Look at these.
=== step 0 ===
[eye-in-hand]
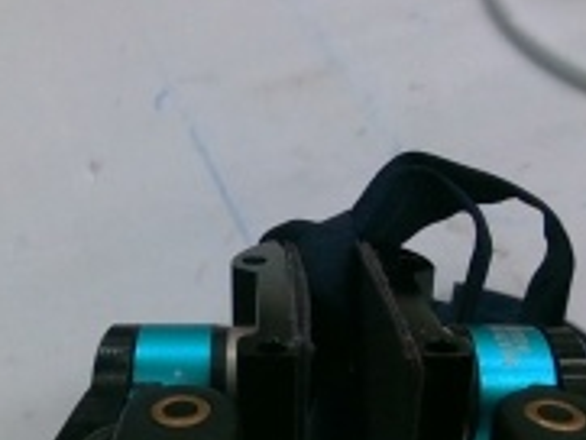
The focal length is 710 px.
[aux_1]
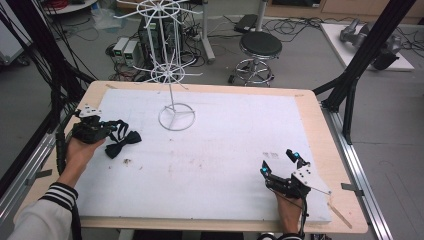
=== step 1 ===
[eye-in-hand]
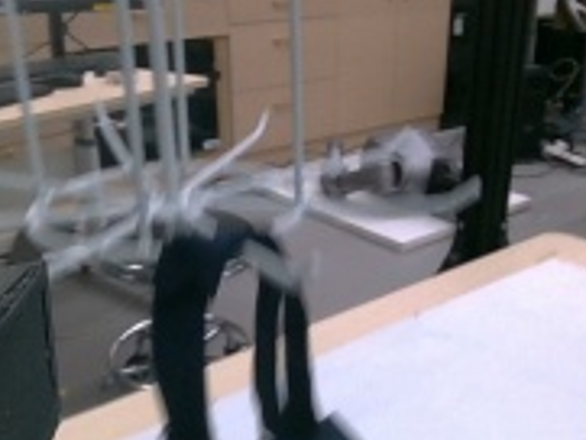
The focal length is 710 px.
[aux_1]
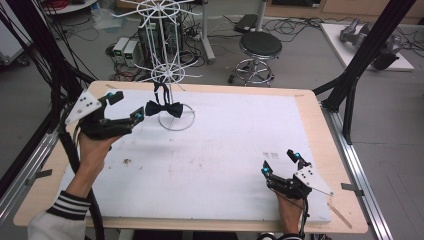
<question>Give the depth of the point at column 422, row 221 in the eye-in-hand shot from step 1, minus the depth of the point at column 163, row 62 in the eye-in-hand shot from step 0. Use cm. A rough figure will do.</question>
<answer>231</answer>
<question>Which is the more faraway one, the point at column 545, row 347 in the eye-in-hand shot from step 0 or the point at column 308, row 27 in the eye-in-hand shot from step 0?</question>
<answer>point at column 308, row 27 in the eye-in-hand shot from step 0</answer>
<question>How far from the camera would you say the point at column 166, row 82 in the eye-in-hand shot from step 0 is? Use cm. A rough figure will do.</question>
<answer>24</answer>
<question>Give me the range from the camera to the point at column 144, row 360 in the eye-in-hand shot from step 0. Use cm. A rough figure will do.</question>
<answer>8</answer>
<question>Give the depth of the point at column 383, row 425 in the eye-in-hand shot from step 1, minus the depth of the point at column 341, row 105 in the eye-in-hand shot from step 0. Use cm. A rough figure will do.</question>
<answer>22</answer>
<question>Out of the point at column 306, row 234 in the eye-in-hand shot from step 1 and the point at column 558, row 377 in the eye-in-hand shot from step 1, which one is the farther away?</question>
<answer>point at column 306, row 234 in the eye-in-hand shot from step 1</answer>
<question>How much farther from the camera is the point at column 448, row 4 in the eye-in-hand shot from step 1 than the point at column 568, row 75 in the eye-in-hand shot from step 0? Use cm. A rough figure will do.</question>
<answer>338</answer>
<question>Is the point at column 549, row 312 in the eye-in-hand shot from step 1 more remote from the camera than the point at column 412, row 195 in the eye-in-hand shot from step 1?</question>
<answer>no</answer>
